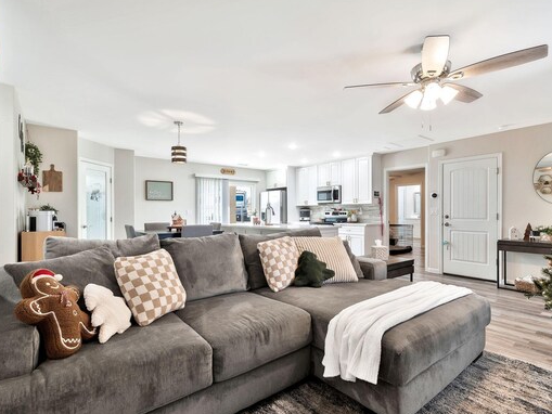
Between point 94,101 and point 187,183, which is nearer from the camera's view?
point 94,101

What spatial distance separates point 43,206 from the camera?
167 inches

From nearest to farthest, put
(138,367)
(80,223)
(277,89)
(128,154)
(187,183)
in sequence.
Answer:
(138,367)
(277,89)
(80,223)
(128,154)
(187,183)

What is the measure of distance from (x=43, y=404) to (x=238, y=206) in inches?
289

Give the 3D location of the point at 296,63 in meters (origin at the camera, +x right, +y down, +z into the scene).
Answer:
(0.17, -1.17, 2.44)

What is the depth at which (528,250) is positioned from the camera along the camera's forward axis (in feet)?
12.8

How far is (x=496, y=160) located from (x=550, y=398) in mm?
3857

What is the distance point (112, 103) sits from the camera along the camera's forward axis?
344 centimetres

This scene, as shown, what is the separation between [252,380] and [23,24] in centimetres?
266

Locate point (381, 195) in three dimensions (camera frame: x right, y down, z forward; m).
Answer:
(2.25, -0.23, 6.24)

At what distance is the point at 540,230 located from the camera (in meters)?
2.69

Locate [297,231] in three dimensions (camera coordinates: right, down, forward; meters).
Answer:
(0.23, 0.25, 3.00)

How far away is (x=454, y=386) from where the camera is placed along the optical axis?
183cm

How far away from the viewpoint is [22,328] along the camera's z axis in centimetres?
123

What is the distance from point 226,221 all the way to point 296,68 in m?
5.82

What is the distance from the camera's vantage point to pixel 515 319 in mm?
3009

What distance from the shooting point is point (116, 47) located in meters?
2.25

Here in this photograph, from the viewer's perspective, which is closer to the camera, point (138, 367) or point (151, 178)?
point (138, 367)

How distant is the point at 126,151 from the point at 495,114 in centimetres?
620

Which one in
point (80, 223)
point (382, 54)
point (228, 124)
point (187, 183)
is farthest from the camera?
point (187, 183)

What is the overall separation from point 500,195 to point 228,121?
4250 mm

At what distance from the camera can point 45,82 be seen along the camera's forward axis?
2.92 m

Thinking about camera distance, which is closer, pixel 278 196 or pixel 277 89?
pixel 277 89
